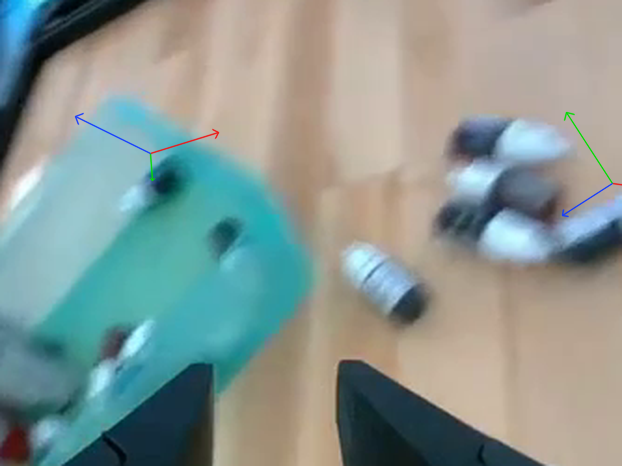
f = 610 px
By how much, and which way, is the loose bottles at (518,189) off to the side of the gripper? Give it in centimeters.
11.2 centimetres to the right to line up with the loose bottles at (518,189).

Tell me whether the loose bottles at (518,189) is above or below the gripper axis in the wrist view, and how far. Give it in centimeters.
The loose bottles at (518,189) is 0.9 centimetres up.

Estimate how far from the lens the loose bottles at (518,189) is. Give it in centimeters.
Somewhere near 24.9 centimetres.

